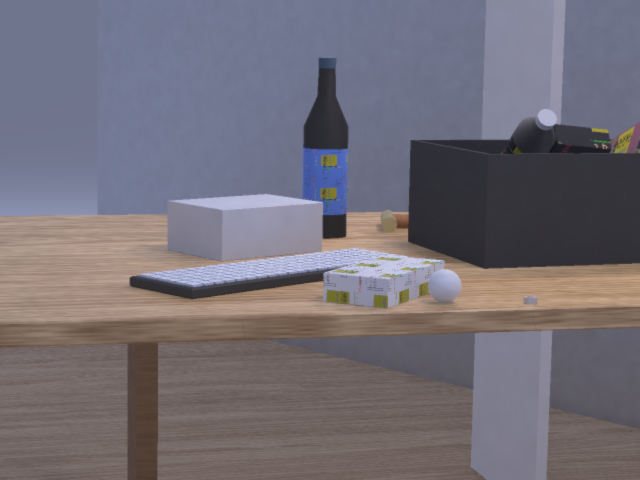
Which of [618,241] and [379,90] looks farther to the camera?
[379,90]

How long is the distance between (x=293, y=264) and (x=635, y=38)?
3.068m

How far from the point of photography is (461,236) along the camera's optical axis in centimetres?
233.0

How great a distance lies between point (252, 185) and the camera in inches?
251.78

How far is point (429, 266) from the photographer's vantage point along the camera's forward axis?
6.641 ft

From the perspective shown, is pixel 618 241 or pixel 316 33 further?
pixel 316 33

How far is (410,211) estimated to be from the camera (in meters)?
2.522

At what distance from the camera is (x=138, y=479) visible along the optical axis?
3748mm

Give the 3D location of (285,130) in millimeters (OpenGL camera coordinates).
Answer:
(-141, 448, -6217)

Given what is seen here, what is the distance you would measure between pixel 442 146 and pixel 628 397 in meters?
2.891

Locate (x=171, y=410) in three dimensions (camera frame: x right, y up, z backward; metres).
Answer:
(-0.506, -0.581, -5.180)

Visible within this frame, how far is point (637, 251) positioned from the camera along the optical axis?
2336 mm

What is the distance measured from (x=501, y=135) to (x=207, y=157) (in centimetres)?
253.5

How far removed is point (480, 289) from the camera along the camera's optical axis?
2.070 metres

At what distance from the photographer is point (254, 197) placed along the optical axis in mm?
2445

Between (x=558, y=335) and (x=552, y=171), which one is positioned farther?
(x=558, y=335)

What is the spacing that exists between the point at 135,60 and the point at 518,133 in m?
4.755
